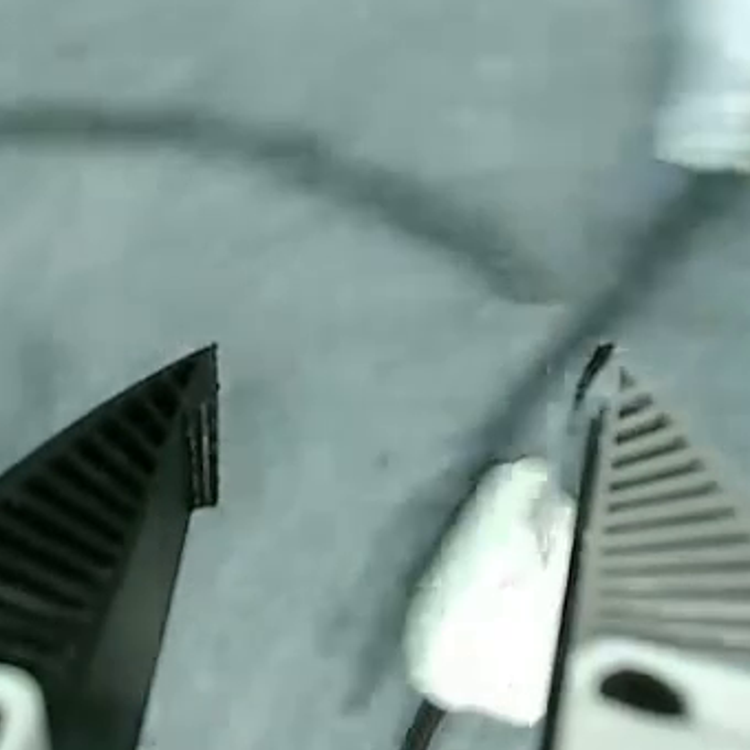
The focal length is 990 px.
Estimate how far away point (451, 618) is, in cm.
19.6
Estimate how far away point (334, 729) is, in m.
0.22
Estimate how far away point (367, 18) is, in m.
0.17
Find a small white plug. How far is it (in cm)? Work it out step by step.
Location: (495, 592)
Endpoints: (467, 712), (509, 461)
Apparent span = √((509 − 467)² + (712 − 461)²) = 254 px
Physical span ≈ 5.2 cm
Distance from the camera = focal length × physical span ÷ apparent span = 990 × 5.2 ÷ 254 = 20.3 cm
